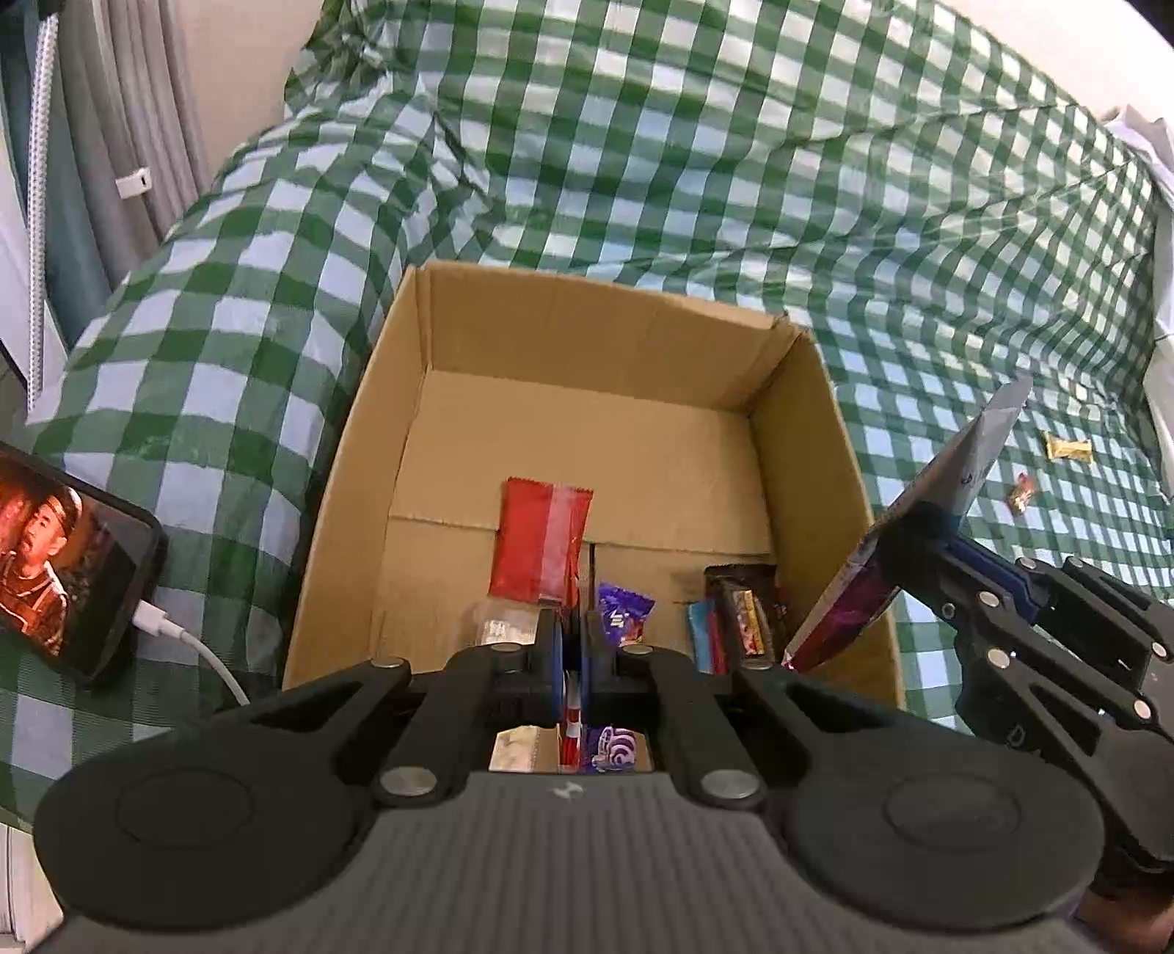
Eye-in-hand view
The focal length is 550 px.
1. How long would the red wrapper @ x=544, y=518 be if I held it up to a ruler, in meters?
around 0.078 meters
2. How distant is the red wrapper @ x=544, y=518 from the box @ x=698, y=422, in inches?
around 6.3 inches
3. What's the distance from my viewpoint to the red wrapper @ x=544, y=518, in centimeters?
around 33.9 centimeters
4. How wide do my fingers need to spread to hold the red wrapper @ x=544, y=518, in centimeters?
around 5.1 centimeters
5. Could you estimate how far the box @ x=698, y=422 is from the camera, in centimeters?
around 41.9 centimeters
